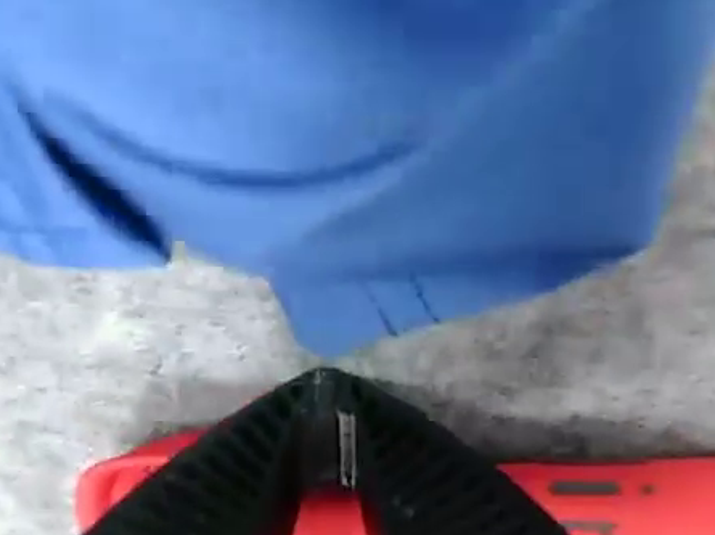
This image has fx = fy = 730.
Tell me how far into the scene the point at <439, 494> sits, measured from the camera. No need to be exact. Roughly 0.10 m.
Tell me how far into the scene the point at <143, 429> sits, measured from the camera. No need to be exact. Roughly 0.12 m.
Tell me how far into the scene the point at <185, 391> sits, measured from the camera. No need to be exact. Roughly 0.11 m.
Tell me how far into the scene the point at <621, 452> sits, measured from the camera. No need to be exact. Roughly 0.12 m.
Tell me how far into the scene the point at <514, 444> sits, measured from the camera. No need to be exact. Roughly 0.12 m.
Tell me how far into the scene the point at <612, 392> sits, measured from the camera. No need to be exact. Roughly 0.11 m.
